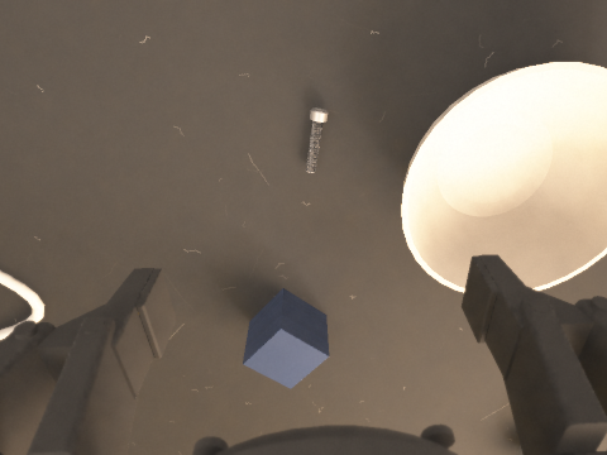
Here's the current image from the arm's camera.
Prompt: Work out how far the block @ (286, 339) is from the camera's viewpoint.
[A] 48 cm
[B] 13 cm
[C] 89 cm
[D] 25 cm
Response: D

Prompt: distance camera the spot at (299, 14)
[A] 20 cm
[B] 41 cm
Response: A

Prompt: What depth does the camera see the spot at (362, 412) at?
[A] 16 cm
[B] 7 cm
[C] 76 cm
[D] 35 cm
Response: D

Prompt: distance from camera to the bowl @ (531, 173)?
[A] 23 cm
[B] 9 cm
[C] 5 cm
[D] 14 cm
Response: A

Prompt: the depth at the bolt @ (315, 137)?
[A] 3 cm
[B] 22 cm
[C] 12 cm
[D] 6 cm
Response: B

